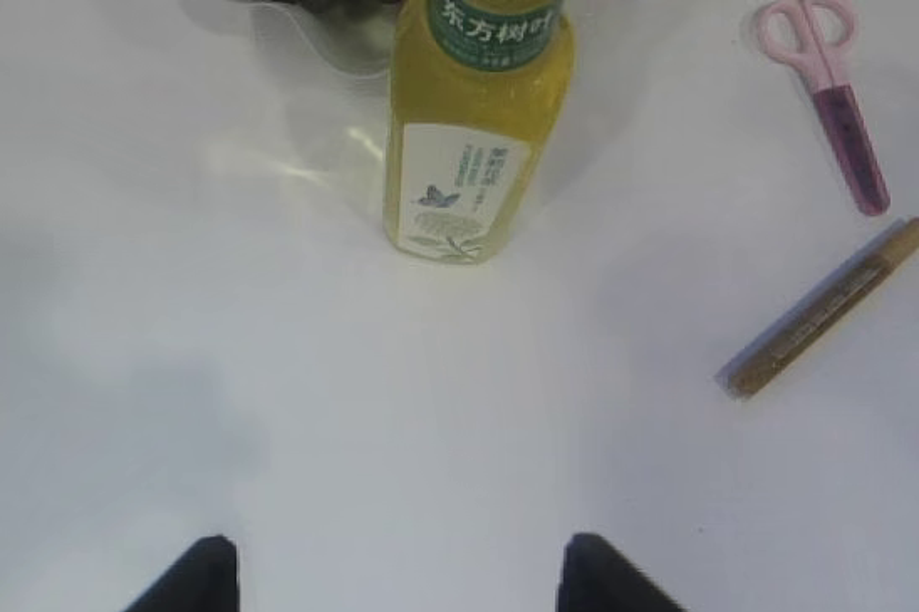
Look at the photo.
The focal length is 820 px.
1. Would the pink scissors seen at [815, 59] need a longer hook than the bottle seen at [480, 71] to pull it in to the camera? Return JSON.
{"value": "yes"}
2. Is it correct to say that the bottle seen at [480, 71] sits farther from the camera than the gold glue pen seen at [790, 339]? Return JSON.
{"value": "no"}
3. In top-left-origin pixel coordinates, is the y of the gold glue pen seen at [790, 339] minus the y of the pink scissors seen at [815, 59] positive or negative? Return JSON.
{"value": "positive"}
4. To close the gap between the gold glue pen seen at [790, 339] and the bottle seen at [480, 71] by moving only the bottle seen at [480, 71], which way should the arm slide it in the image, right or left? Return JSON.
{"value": "right"}
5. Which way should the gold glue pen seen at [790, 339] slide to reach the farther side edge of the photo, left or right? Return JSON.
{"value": "left"}
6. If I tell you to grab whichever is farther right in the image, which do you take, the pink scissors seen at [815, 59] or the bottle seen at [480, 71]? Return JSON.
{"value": "the pink scissors"}
